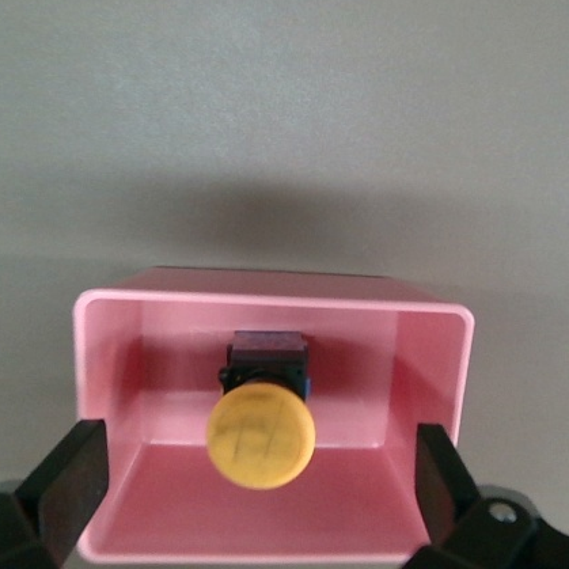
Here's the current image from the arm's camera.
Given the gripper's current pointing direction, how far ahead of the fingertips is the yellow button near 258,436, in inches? 0.8 inches
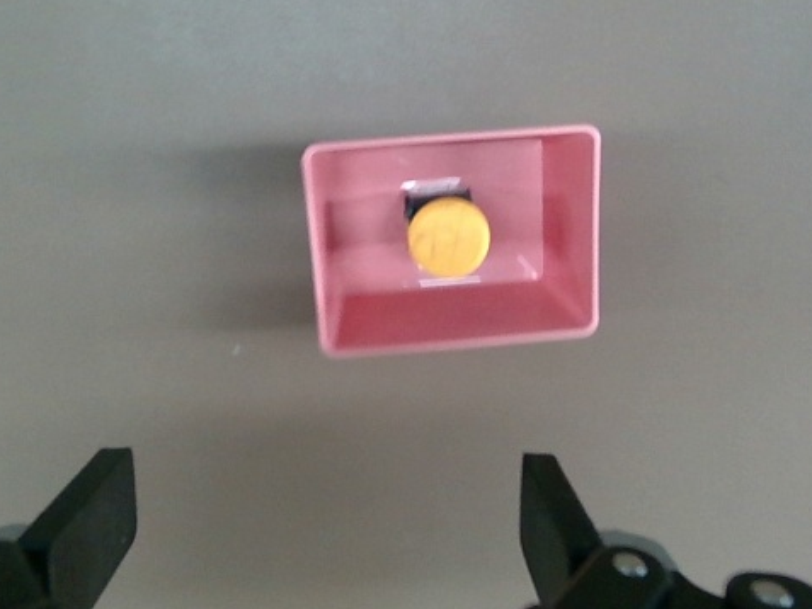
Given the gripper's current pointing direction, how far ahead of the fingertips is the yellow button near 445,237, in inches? 6.1 inches
